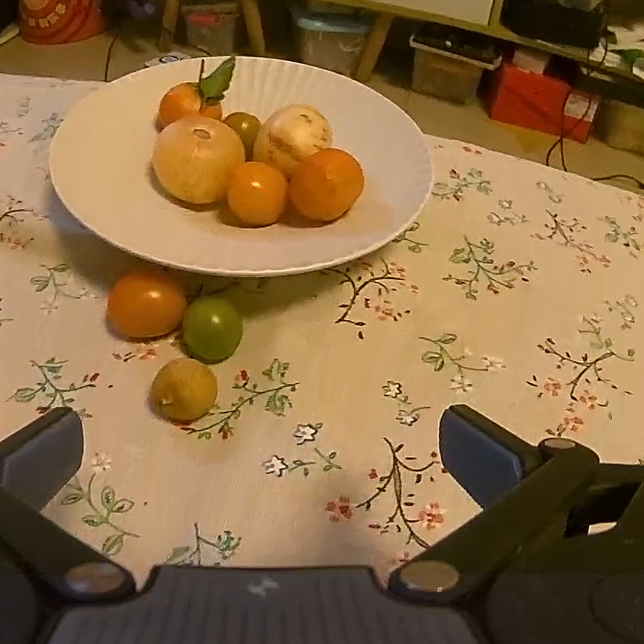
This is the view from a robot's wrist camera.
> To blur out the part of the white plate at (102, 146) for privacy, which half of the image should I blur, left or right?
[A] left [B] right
A
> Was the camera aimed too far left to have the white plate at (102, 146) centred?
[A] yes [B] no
B
